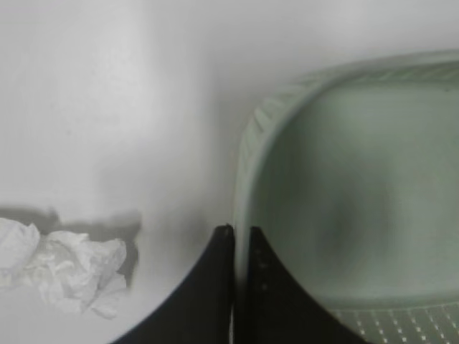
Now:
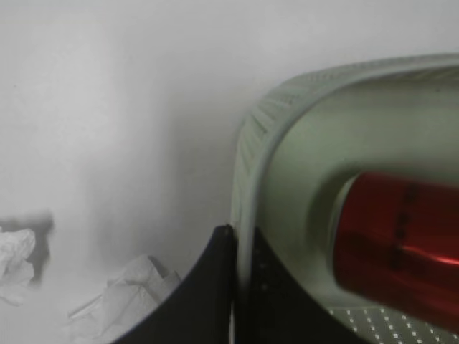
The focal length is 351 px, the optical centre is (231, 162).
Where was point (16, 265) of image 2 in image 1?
[107, 279]
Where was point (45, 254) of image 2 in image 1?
[135, 258]
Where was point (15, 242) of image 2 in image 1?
[105, 254]
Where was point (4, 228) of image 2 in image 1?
[92, 236]
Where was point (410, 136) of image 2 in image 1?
out of view
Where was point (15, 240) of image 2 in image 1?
[105, 251]
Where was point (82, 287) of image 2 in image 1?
hidden
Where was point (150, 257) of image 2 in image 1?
hidden
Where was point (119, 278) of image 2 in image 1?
hidden
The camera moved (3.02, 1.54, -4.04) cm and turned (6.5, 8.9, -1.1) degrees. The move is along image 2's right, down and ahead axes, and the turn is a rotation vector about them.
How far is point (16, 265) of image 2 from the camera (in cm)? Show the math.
In image 1: (107, 279)
Lens distortion: small
Without the rotation = (107, 279) rotated by (-6.5, -8.9, 1.1) degrees = (31, 333)
Shift in y = 333 − 265 = 68 px
Pixels from centre = 333 − 162 = 171 px
Depth = (focal length × move down − pixels from centre × move ahead) ÷ shift = (351 × 1.54 − 171 × (-4.04)) ÷ 68 = (540.54 − (-690.84)) ÷ 68 = 1231.38 ÷ 68 = 18.1 cm
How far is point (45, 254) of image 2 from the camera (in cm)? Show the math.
In image 1: (135, 258)
Lens distortion: small
Without the rotation = (135, 258) rotated by (-6.5, -8.9, 1.1) degrees = (65, 307)
Shift in y = 307 − 254 = 53 px
Pixels from centre = 307 − 162 = 145 px
Depth = (focal length × move down − pixels from centre × move ahead) ÷ shift = (351 × 1.54 − 145 × (-4.04)) ÷ 53 = (540.54 − (-585.8)) ÷ 53 = 1126.34 ÷ 53 = 21.3 cm
